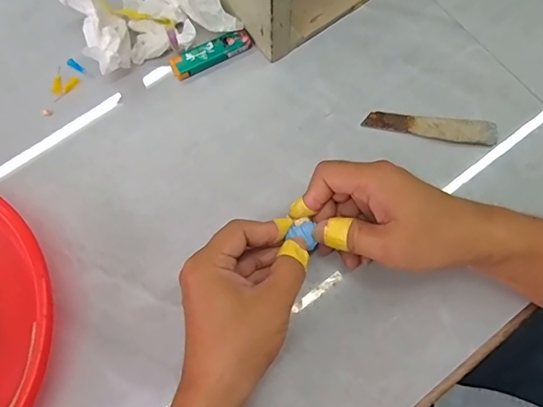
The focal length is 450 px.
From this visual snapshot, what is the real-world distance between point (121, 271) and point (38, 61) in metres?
0.223

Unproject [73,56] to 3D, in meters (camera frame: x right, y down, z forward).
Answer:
(-0.190, -0.141, 0.430)

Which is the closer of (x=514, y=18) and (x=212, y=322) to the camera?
(x=212, y=322)

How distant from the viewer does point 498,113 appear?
0.408 meters

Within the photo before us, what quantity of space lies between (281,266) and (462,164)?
0.662ft

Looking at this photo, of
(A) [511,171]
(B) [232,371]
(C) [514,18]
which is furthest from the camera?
(C) [514,18]

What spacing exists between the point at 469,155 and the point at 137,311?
31.5 centimetres

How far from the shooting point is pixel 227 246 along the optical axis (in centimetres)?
31.2

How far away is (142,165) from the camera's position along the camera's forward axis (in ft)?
1.304

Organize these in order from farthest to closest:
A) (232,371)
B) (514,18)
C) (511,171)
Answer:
(514,18)
(511,171)
(232,371)

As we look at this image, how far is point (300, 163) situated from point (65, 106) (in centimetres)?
22.7

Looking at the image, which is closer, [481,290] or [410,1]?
[481,290]

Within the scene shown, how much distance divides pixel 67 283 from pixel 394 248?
26.1 cm

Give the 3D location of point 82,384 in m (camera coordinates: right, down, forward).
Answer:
(-0.146, 0.140, 0.347)

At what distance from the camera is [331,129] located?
0.409 m

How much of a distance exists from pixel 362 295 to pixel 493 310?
0.107m

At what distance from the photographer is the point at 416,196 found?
311 mm

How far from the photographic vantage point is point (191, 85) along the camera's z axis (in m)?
0.424

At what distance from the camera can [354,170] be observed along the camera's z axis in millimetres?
322

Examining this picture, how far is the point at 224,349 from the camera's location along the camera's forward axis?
0.282m

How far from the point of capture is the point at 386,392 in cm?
34.6

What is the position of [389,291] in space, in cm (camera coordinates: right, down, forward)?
(9.6, 7.2, 36.5)

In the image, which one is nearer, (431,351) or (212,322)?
(212,322)
